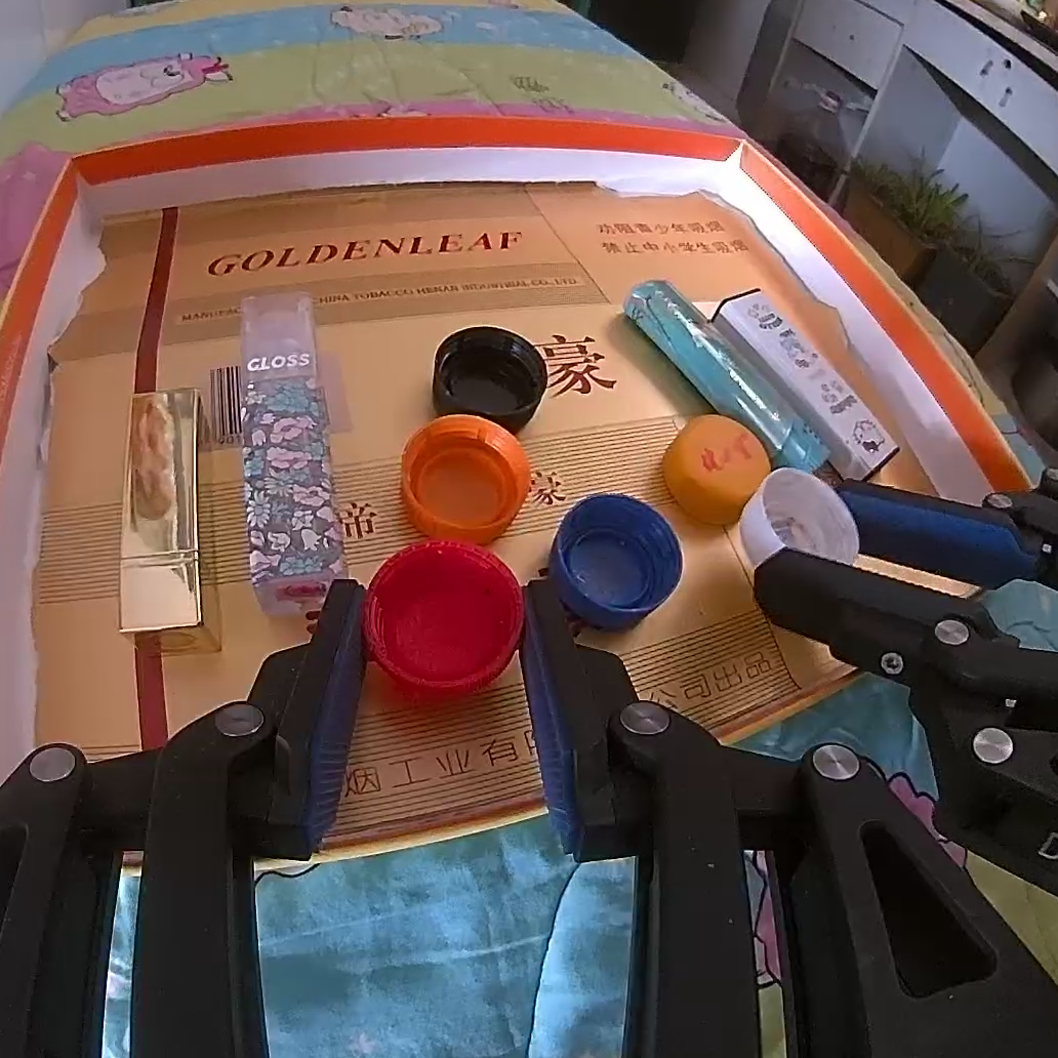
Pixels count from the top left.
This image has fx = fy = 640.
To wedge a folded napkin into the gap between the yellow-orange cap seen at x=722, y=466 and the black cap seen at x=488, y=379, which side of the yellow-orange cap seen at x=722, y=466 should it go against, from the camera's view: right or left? left
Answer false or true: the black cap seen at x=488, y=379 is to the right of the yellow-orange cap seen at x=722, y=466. false
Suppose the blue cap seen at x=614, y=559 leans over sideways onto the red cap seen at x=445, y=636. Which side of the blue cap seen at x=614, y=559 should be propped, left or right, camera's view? left
